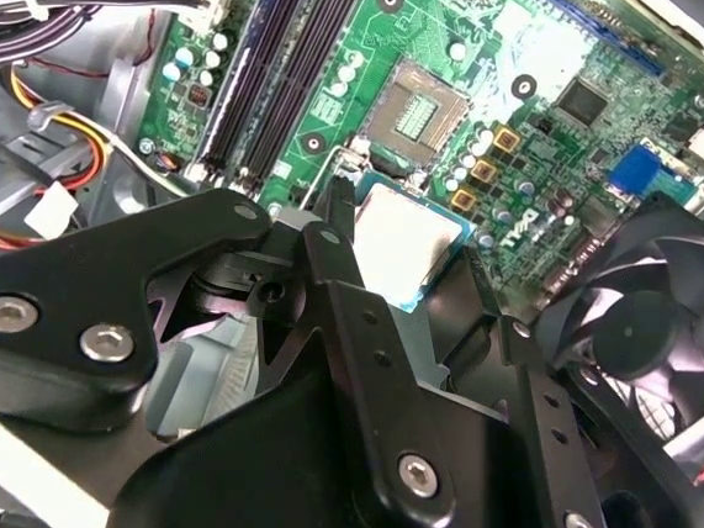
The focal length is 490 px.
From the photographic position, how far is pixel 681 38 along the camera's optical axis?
15.5cm

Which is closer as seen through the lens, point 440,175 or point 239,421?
point 239,421

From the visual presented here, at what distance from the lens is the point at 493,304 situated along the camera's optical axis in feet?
0.420

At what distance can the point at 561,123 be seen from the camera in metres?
0.239

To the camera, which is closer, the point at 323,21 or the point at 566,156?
the point at 323,21

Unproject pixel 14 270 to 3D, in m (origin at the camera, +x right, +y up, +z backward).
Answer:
(-0.047, -0.001, -0.068)

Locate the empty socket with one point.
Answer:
(412, 106)

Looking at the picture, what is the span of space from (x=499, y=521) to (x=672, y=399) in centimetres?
12.6

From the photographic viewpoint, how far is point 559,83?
22.9 centimetres

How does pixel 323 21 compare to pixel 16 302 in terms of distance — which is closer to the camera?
pixel 16 302

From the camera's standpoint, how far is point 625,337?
185mm

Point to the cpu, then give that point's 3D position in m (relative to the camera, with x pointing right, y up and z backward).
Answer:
(402,241), at (0.015, 0.007, -0.148)

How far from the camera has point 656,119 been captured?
0.774 feet

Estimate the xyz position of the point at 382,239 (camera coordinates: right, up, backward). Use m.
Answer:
(0.009, 0.007, -0.147)

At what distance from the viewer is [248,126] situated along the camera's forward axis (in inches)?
9.51

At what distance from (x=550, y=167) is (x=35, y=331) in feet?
0.798

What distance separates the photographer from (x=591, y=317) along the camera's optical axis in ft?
0.707

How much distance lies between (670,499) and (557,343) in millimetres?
141

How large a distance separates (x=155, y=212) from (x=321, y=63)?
0.158 metres
